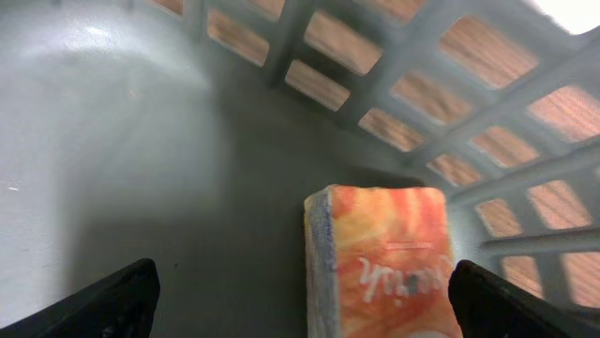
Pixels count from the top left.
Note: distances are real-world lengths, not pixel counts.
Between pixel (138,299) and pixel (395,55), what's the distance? It comes to 10.8 centimetres.
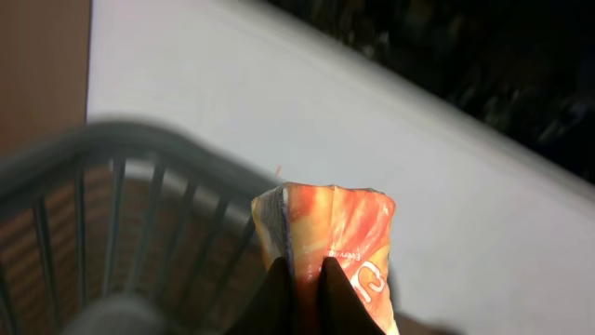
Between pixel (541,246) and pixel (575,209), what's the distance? It comes to 7.4 centimetres.
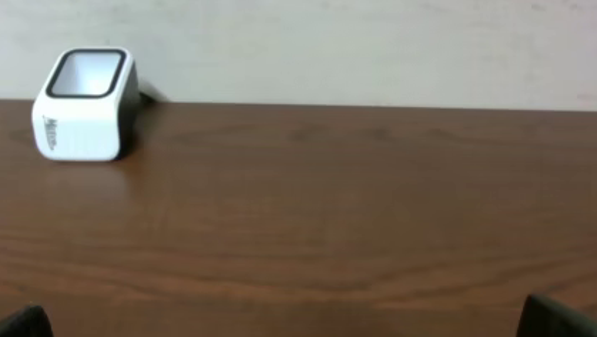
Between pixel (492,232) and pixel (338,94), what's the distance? It comes to 28.1 centimetres.
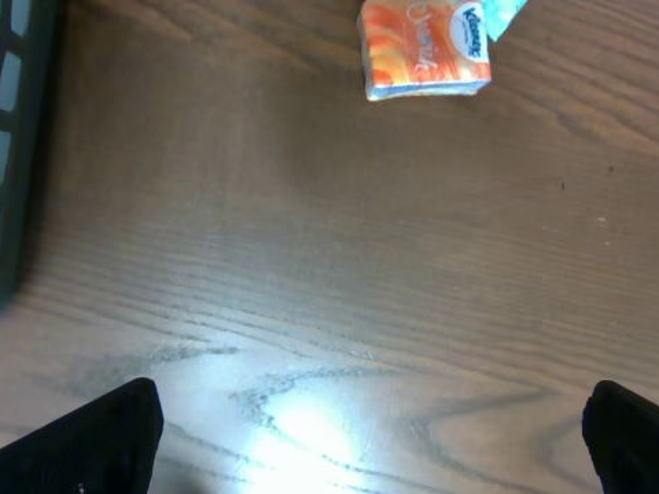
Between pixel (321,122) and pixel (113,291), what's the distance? It comes to 16.4 centimetres.
